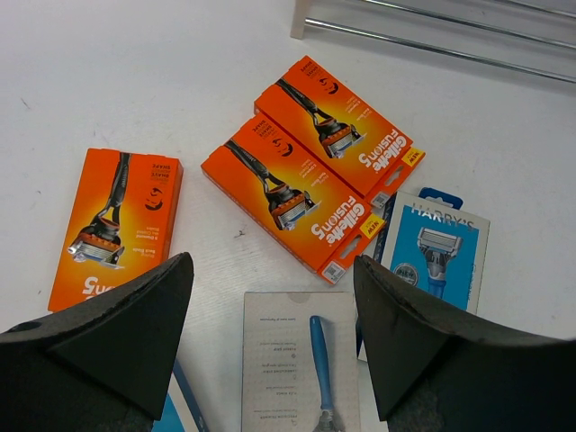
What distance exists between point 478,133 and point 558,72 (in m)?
0.18

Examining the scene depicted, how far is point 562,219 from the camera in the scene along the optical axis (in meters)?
0.45

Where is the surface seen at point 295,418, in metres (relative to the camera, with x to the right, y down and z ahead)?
(0.009, 0.184, 0.326)

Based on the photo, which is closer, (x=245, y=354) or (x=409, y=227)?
(x=245, y=354)

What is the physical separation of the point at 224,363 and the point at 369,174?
0.857 ft

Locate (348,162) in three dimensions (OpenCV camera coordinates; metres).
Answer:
(0.073, -0.067, 0.412)

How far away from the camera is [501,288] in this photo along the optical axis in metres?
0.42

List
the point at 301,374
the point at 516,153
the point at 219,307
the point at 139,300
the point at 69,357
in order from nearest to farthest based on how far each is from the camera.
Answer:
the point at 69,357, the point at 139,300, the point at 301,374, the point at 219,307, the point at 516,153

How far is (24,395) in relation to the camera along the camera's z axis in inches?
2.24

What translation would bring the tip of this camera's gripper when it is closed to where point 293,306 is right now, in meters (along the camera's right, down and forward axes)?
(0.013, 0.069, 0.204)

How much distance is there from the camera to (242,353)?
1.111 feet

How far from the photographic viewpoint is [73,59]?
1.443 feet

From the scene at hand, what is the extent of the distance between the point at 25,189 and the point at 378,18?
508 mm

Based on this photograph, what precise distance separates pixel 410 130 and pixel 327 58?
149 millimetres

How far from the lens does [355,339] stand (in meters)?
0.35

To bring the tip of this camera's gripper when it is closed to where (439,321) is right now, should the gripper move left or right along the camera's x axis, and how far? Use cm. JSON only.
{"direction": "right", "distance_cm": 3.9}

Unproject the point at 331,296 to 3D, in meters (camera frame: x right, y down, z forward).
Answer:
(0.046, 0.077, 0.359)

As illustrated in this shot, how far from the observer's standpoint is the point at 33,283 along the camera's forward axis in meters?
0.37

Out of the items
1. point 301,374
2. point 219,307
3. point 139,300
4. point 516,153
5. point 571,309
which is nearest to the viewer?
point 139,300

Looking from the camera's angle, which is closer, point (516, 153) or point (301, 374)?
point (301, 374)

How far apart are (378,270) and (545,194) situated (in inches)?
18.07

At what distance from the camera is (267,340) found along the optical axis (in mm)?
342

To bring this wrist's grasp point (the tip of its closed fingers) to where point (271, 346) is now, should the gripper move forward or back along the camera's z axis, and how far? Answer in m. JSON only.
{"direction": "forward", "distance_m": 0.192}

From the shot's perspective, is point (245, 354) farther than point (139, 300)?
Yes

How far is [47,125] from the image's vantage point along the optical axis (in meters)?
0.41

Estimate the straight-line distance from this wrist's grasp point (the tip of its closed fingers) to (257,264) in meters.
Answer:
0.25

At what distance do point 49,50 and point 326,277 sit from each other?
442 mm
